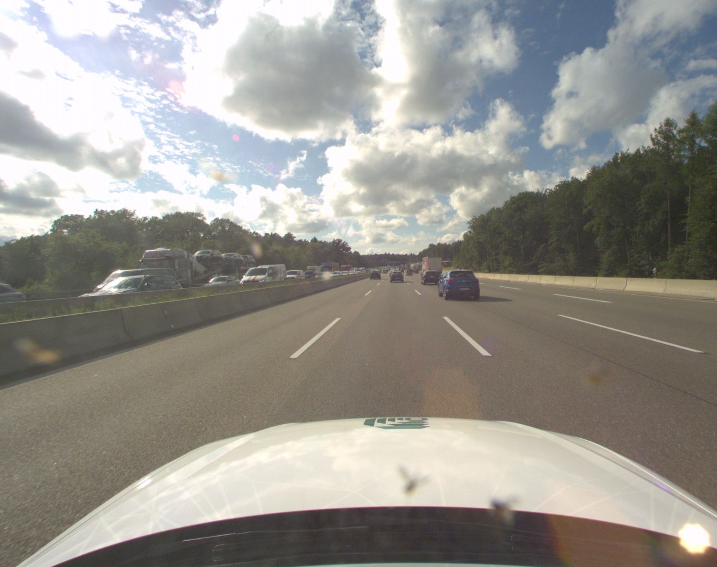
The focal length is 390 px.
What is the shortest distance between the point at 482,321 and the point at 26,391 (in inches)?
390

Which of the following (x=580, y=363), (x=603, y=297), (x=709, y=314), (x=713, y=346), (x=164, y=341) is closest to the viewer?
(x=580, y=363)

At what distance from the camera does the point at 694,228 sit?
4653cm

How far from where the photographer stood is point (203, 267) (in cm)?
3564

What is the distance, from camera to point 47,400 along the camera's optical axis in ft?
17.4

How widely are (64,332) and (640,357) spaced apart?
34.1ft

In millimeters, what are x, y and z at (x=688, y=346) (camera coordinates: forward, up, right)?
(6917, -1175, 6220)

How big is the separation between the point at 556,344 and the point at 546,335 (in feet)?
3.60

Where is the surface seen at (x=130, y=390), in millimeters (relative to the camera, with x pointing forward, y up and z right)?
(5550, -1401, -3006)

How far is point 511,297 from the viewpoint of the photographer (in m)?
20.6

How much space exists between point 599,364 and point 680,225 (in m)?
71.1

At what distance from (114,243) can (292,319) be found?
55.4 metres

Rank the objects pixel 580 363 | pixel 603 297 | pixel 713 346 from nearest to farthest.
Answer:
1. pixel 580 363
2. pixel 713 346
3. pixel 603 297

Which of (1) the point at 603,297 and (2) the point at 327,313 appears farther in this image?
(1) the point at 603,297

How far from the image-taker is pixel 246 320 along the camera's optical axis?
13.4m

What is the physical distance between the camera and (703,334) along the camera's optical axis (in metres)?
8.02

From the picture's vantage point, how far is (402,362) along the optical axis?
6.59 m

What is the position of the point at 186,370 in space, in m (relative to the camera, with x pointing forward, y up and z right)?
(6.67, -1.38, -2.76)

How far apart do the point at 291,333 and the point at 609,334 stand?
7.56 meters

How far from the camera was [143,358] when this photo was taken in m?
7.68

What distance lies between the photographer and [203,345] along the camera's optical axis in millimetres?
8765

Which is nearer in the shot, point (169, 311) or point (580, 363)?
point (580, 363)
